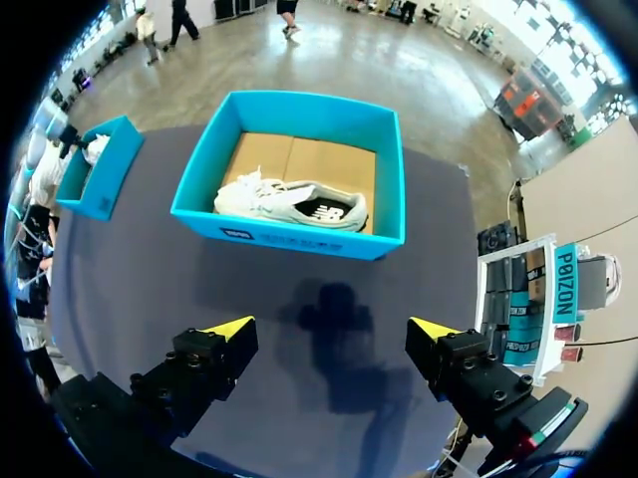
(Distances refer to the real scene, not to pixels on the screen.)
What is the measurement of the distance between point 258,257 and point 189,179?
20.3 centimetres

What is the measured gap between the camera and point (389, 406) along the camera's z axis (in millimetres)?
358

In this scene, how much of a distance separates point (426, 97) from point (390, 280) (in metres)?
2.490

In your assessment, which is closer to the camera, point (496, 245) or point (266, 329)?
point (266, 329)

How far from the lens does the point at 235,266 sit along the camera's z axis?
15.34 inches

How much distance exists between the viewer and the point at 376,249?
34.8cm

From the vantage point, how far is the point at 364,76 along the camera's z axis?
5.783 ft

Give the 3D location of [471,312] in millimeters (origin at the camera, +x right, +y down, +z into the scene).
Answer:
(358, 175, 440)

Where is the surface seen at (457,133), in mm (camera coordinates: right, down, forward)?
(1331, -1195, 1737)

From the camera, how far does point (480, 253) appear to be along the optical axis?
1324mm

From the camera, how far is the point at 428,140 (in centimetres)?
161.1

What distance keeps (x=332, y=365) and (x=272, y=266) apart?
0.234 meters

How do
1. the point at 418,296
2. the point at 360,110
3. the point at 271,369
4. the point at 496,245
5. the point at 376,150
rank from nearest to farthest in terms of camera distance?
the point at 271,369 → the point at 360,110 → the point at 418,296 → the point at 376,150 → the point at 496,245

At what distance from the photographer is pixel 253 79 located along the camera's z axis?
1545 millimetres

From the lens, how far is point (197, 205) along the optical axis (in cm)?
33.4

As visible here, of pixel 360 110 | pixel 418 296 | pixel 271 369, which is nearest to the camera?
pixel 271 369

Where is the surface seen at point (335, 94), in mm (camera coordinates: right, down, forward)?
(21, -1414, 1597)

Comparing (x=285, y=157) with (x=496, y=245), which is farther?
(x=496, y=245)

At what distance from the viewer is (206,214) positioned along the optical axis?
0.266 metres

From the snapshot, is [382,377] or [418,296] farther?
[418,296]

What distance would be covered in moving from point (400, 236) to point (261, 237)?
0.227 meters

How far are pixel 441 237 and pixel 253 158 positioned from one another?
0.494 metres

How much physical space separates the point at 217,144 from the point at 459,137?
229.1 cm
